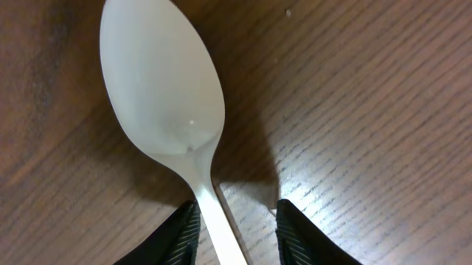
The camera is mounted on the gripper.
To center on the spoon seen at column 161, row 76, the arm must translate left.
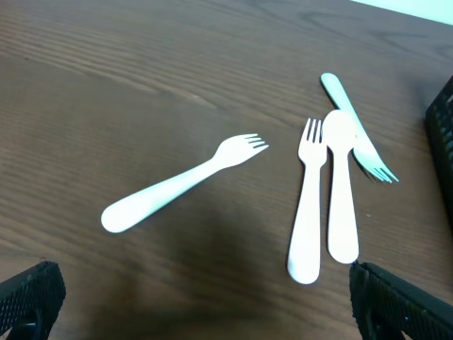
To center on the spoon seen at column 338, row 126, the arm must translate right.
